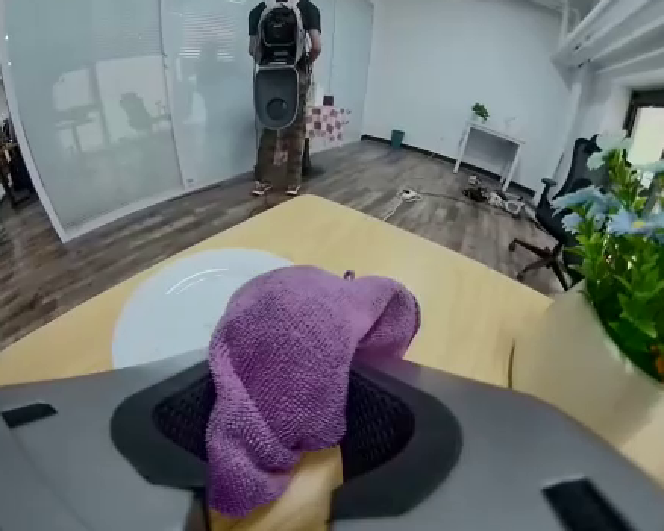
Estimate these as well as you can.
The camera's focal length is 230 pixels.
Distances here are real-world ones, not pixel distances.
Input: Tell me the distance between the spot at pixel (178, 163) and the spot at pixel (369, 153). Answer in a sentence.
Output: The real-world distance between the spot at pixel (178, 163) and the spot at pixel (369, 153) is approximately 263 cm.
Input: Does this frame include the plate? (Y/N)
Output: Y
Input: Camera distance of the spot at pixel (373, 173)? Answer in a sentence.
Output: Along the camera's viewing axis, the spot at pixel (373, 173) is 257 cm out.
